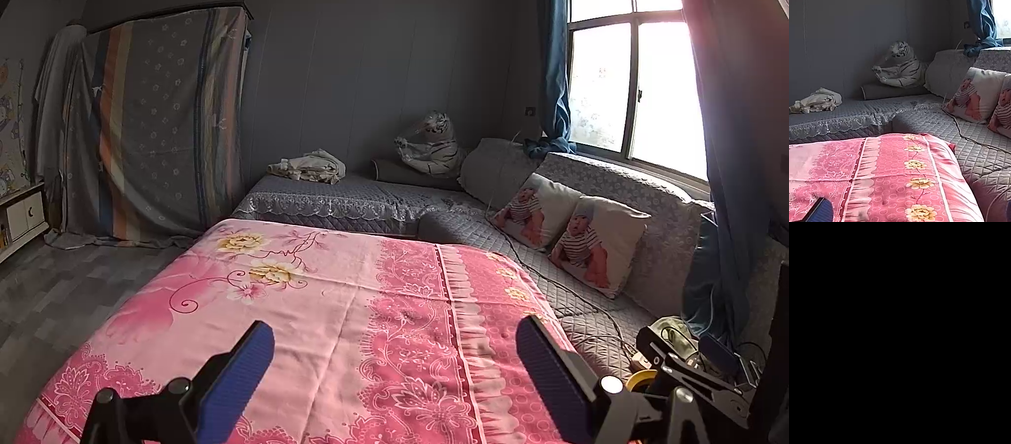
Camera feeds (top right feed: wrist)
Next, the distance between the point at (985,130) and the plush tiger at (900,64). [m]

Approx. 1.44 m.

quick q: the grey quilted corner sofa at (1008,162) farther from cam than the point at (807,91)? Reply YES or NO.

NO.

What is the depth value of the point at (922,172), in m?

Approx. 0.44 m.

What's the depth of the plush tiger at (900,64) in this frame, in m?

Approx. 2.32 m.

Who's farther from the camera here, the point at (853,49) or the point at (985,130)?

The point at (853,49).

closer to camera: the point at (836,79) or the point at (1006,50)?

The point at (1006,50).

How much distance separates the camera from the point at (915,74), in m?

Approx. 2.36 m.

